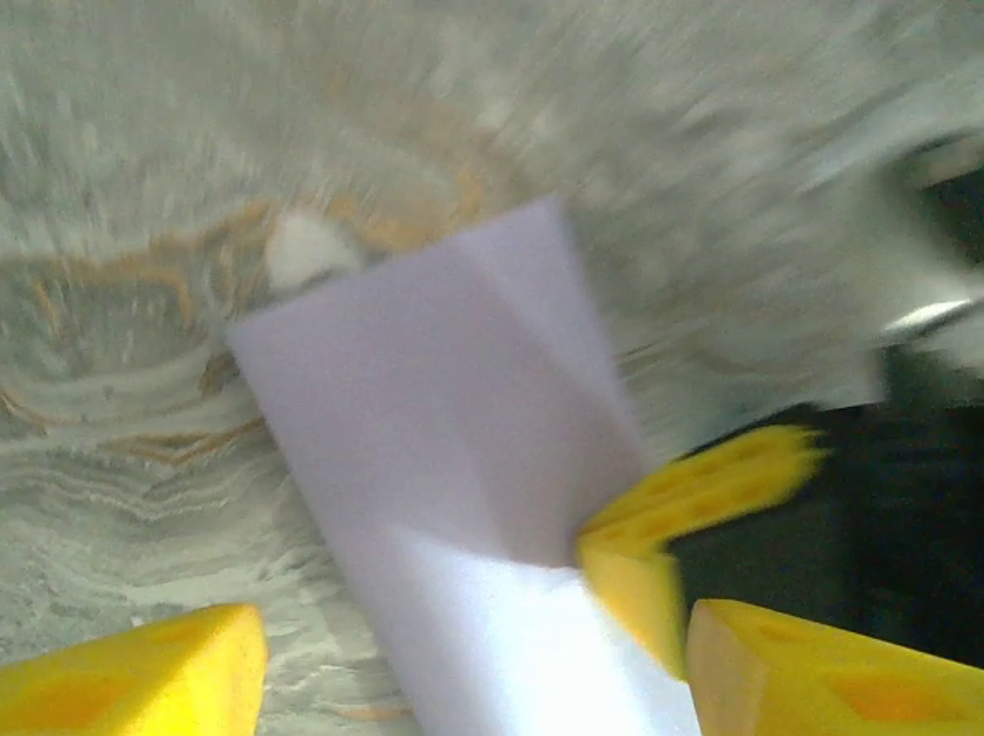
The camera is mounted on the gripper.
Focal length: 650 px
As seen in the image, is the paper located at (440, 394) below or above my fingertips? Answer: above
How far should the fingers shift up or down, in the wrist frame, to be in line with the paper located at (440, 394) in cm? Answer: 0.3 centimetres up
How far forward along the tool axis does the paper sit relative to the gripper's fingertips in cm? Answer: ~7.6 centimetres
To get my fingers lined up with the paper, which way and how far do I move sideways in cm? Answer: 0.8 centimetres left
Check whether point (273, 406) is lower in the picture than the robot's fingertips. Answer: no
